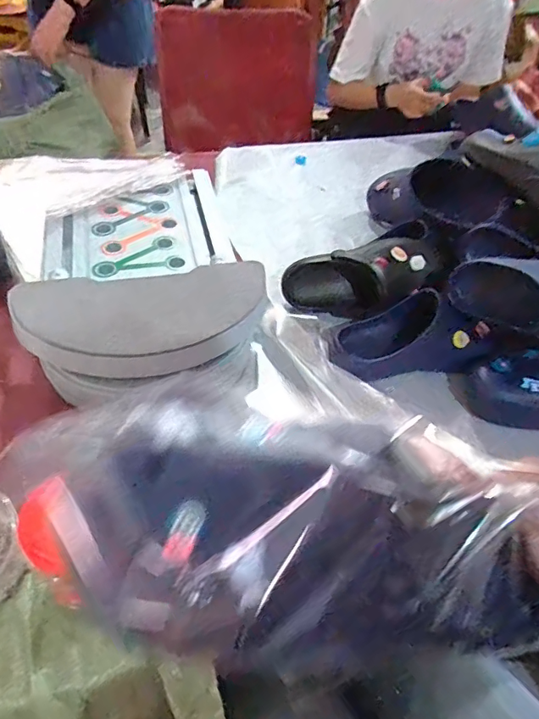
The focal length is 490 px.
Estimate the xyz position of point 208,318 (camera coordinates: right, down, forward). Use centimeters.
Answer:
(-7.6, -5.1, 61.5)

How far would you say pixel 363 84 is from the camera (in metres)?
1.202

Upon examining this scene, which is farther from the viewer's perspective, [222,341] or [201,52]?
[201,52]

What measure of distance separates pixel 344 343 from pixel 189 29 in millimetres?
1021

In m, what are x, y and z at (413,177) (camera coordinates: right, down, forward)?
(0.235, -0.297, 0.806)

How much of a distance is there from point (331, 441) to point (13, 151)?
101.8 cm

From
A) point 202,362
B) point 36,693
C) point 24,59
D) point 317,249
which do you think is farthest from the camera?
point 24,59

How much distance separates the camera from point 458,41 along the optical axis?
1.151m

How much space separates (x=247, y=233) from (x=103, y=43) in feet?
2.777

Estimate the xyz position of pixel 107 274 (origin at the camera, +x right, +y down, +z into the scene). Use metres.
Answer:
(-0.237, -0.125, 0.721)

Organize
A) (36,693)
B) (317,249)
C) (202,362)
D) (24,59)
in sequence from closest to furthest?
(36,693), (202,362), (317,249), (24,59)

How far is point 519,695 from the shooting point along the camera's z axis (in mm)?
528

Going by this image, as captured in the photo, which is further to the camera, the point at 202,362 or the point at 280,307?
the point at 280,307

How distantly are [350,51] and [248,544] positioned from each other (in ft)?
3.997

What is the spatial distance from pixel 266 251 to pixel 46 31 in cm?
95.1

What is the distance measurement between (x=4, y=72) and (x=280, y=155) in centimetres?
74.4

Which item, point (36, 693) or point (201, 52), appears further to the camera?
point (201, 52)

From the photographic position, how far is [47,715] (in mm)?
447

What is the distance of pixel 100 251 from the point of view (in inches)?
29.55

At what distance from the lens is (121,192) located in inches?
33.42

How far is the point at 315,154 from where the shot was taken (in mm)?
1060

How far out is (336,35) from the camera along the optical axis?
4.428ft

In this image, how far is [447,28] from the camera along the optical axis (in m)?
1.123
